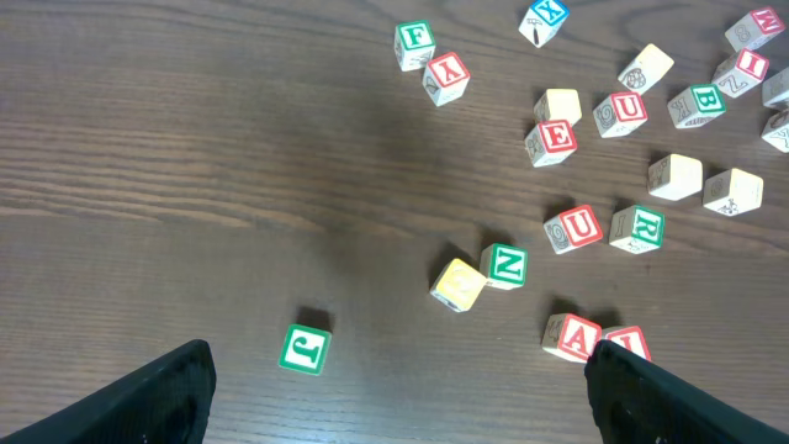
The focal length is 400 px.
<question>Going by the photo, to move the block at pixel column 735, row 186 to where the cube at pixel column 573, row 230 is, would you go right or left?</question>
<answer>left</answer>
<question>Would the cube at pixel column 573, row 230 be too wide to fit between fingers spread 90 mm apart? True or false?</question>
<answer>false</answer>
